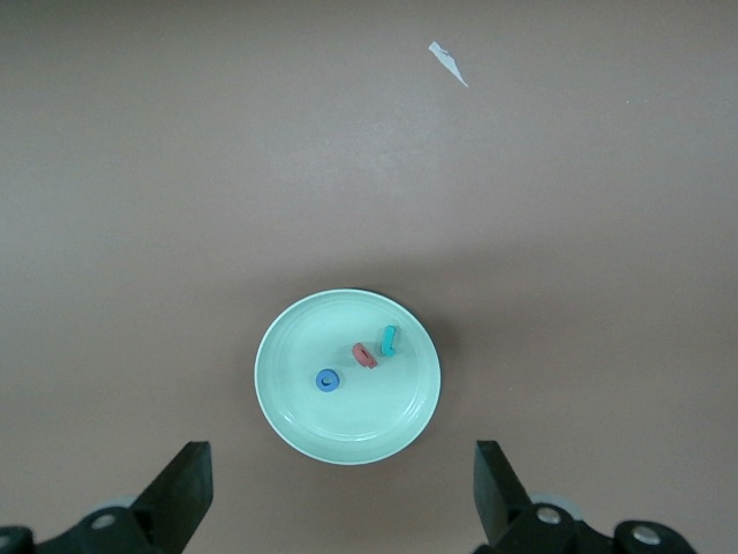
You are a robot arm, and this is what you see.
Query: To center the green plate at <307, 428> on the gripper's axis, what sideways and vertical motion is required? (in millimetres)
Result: 64 mm to the left, then 132 mm down
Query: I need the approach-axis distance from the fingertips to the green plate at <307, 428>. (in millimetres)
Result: 326 mm
